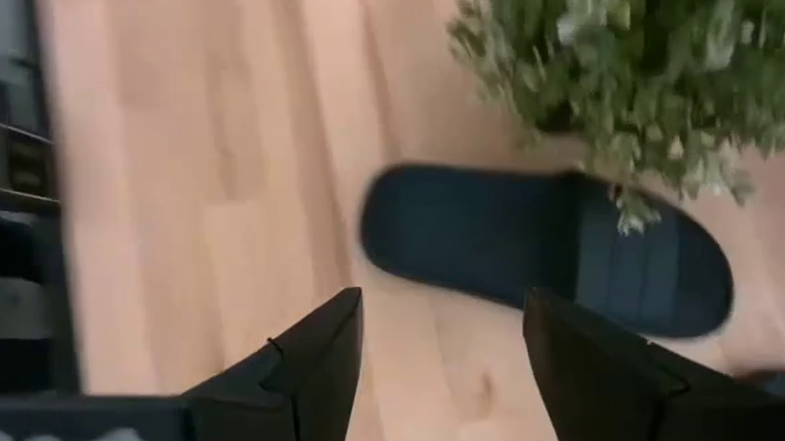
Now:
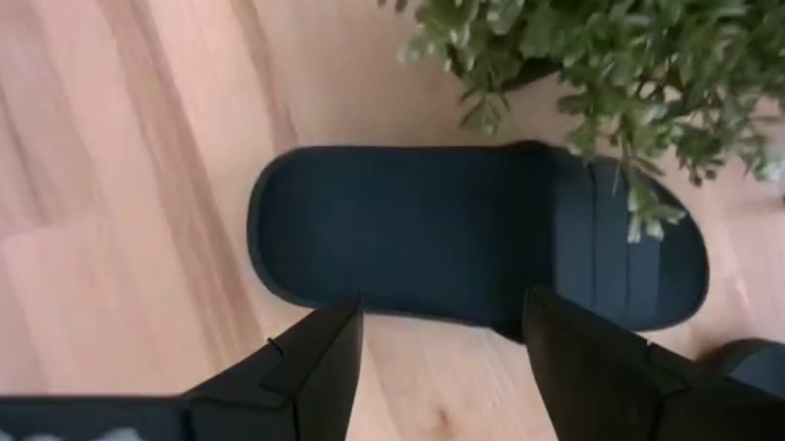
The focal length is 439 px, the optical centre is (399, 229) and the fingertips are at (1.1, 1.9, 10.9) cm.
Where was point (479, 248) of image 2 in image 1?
[526, 245]
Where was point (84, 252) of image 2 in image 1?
[251, 222]
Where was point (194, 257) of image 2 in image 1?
[319, 235]
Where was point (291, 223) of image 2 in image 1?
[390, 215]
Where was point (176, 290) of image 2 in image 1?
[304, 257]
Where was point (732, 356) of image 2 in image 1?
[763, 378]
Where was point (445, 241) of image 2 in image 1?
[501, 238]
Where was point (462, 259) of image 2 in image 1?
[512, 252]
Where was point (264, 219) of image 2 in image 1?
[372, 210]
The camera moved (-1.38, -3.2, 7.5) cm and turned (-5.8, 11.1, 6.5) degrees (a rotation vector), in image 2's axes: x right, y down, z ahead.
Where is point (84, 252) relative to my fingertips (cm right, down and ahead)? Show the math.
In image 1: (251, 222)
Lens distortion: small
Corrected for the turn = (251, 222) rotated by (5.8, -11.1, -6.5) degrees = (145, 198)
Shift in x = 145 - 84 = 61 px
Pixels from centre = 145 - 399 = -254 px
Depth = (focal length · move right - pixels from centre · move ahead) / shift = (439 · (-1.38) - (-254) · 7.5) / 61 = (-605.82 - (-1905)) / 61 = 1299.18 / 61 = 21.3 cm
Right of the camera ≈ -15.5 cm
Down from the camera ≈ 1.1 cm
From the fingertips = (right, down, depth) - fingertips = (-15.5, 1.1, 21.3) - (1.1, 1.9, 10.9) = (-16.6, -0.8, 10.4) cm
Would closing now pinch that exact spot? no
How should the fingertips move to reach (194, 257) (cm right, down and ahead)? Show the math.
In image 1: (319, 235)
Lens distortion: small
Corrected for the turn = (319, 235) rotated by (5.8, -11.1, -6.5) degrees = (225, 204)
Shift in y = 204 - 257 = -53 px
Pixels from centre = 204 - 229 = -25 px
Depth = (focal length · move down - pixels from centre · move ahead) / shift = (439 · (-3.2) - (-25) · 7.5) / (-53) = (-1404.8 - (-187.5)) / (-53) = -1217.3 / (-53) = 23.0 cm
Right of the camera ≈ -10.9 cm
Down from the camera ≈ 1.5 cm
From the fingertips = (right, down, depth) - fingertips = (-10.9, 1.5, 23.0) - (1.1, 1.9, 10.9) = (-12.0, -0.4, 12.1) cm
Would closing now pinch that exact spot? no
